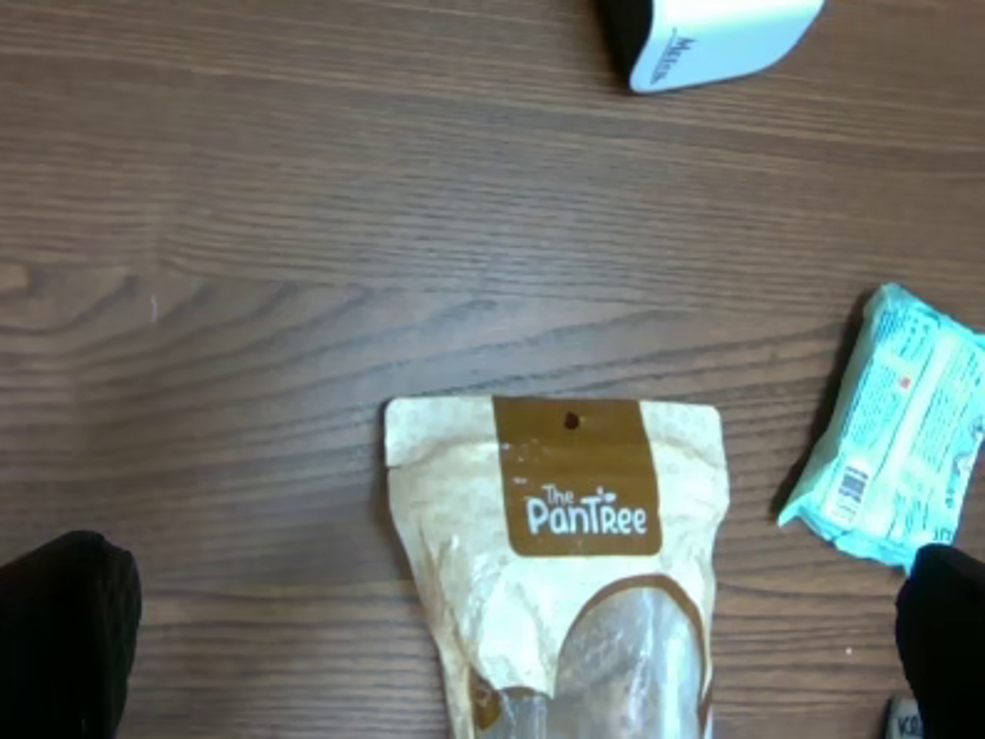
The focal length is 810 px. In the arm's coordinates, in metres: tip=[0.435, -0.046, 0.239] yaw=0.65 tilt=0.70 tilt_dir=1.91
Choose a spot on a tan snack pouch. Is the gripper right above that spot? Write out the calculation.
Tan snack pouch: at (561, 494)
Going straight down, the gripper lands at: (354, 495)
Offset right in the image ≈ 0.078 m
Offset up in the image ≈ 0.001 m
Image right, in the arm's axes = (cos(yaw), sin(yaw)) = (cos(0.65), sin(0.65)) = (0.796, 0.605)
Image up, in the arm's axes = (-sin(yaw), cos(yaw)) = (-0.605, 0.796)
Move = offset right × image right + offset up × image up = 0.078 × (0.796, 0.605) + 0.001 × (-0.605, 0.796) = (0.061, 0.048) m
New position = tip + move = (0.435, -0.046) + (0.061, 0.048) = (0.496, 0.002) m
Length of the move = √(0.061² + 0.048²) = 0.078 m
Lined up (within 0.02 m)? 0.078 ≥ 0.02, so no
